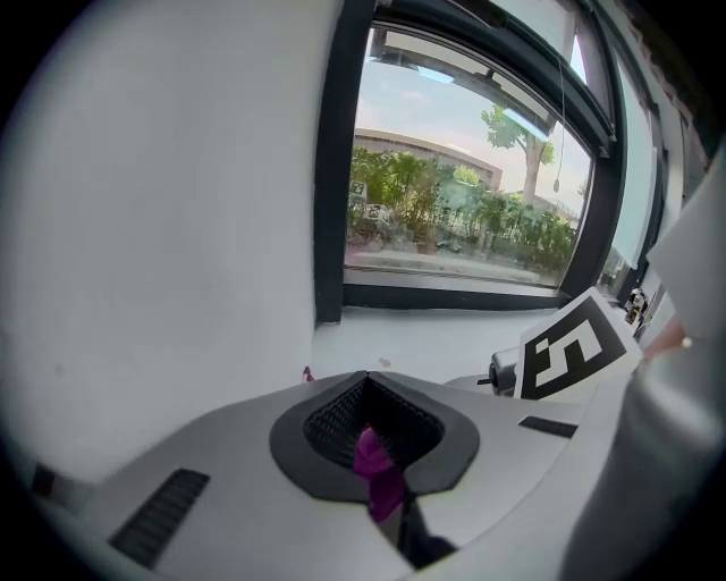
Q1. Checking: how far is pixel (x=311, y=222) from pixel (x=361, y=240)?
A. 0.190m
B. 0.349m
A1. A

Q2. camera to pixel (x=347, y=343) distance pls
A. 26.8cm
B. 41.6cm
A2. A

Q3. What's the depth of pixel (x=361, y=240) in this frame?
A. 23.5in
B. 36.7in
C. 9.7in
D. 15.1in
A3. D

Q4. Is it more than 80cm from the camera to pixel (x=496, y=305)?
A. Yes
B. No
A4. B

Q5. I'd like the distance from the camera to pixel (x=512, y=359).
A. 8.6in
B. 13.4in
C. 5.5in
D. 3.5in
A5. D

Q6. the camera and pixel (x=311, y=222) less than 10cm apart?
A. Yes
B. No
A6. B

